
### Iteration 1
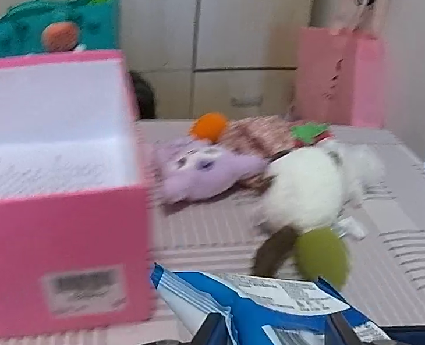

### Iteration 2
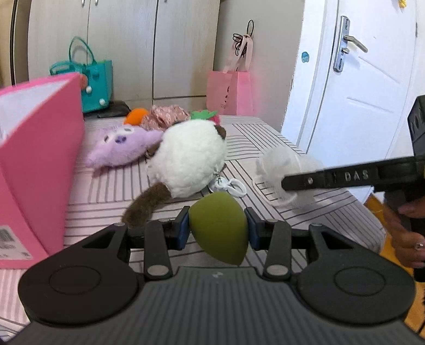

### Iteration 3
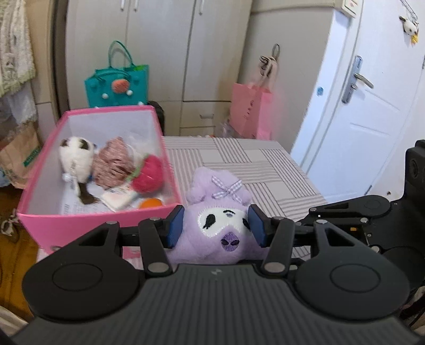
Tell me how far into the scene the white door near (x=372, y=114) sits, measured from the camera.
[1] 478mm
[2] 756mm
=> 2
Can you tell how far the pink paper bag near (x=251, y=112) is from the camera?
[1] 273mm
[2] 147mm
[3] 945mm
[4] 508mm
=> 3
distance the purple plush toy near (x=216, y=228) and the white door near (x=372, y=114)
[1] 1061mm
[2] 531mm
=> 1
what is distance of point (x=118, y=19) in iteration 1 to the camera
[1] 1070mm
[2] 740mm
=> 1
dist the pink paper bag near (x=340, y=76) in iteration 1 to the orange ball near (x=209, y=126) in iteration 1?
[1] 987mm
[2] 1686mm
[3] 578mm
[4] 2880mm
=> 3
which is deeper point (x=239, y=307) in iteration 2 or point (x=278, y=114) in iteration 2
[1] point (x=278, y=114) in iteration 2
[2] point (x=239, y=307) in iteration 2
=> 1
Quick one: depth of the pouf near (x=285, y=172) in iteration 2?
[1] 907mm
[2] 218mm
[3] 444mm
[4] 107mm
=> 2
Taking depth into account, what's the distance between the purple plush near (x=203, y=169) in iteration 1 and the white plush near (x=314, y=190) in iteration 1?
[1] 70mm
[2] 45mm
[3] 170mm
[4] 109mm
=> 4
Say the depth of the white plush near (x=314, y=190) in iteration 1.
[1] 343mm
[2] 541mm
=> 1
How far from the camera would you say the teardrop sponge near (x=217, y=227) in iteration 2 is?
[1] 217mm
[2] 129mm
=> 2
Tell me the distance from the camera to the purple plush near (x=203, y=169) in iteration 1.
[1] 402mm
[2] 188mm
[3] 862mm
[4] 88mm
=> 1
